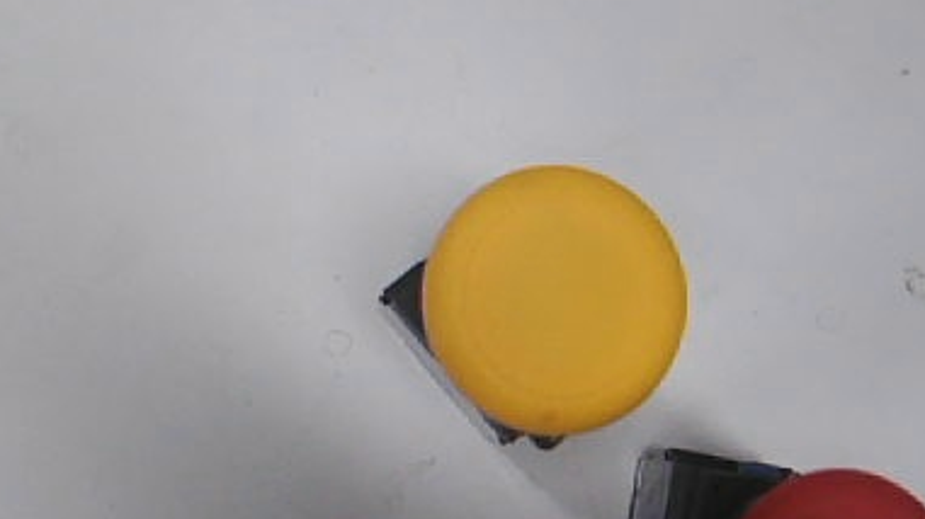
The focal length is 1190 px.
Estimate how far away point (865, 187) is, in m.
0.262
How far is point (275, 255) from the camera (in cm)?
23.2
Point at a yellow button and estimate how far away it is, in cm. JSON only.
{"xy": [557, 287], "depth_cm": 16.9}
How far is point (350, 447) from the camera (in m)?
0.234
